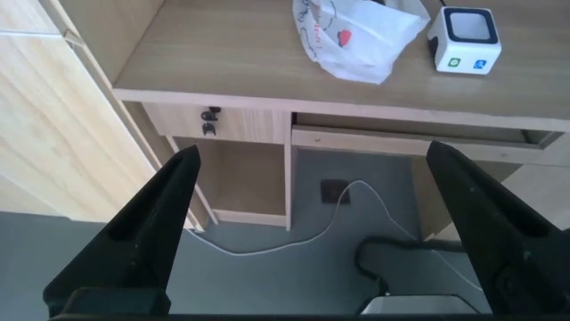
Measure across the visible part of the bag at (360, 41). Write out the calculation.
Physical span ≈ 18.1 cm
Endpoints: (301, 41), (410, 41)
Apparent span = 410 - 301 = 109 px
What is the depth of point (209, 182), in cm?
95.8
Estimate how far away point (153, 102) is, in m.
0.543
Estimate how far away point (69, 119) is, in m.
0.565
